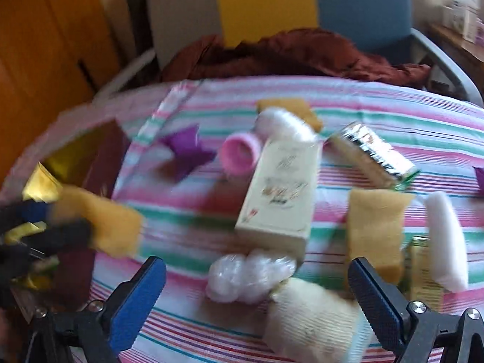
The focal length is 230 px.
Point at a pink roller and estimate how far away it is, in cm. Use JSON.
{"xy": [238, 152], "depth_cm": 19.3}
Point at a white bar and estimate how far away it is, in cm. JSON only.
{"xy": [445, 240], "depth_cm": 9.9}
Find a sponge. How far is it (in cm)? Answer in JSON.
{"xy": [111, 226], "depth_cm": 10.7}
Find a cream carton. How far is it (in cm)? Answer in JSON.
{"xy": [279, 193], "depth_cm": 17.1}
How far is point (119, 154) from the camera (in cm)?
29.9
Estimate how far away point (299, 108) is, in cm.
26.3
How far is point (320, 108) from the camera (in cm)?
30.1
